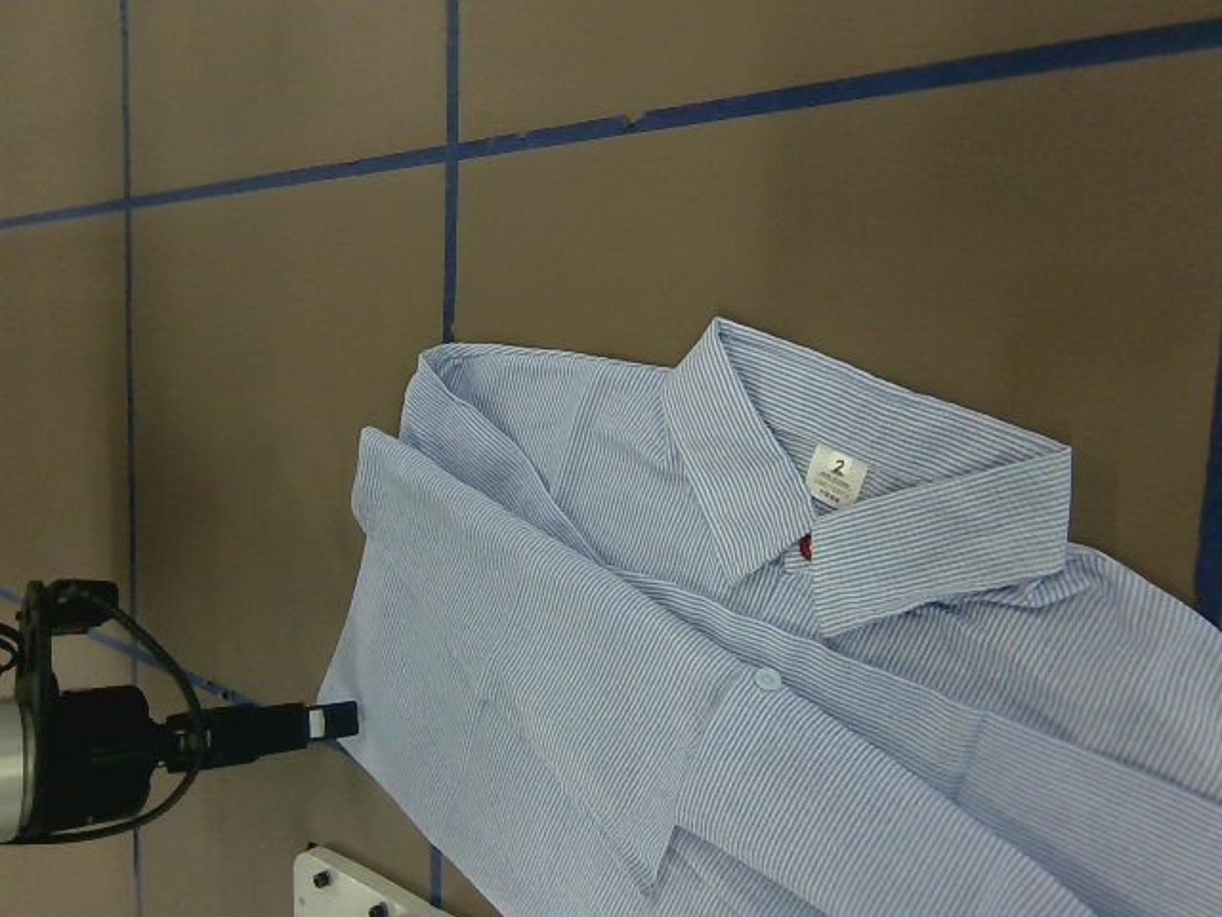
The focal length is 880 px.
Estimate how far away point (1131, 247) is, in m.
0.32
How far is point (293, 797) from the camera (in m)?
0.65
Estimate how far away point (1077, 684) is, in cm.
34.2
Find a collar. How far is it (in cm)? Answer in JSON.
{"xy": [965, 514], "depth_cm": 35.9}
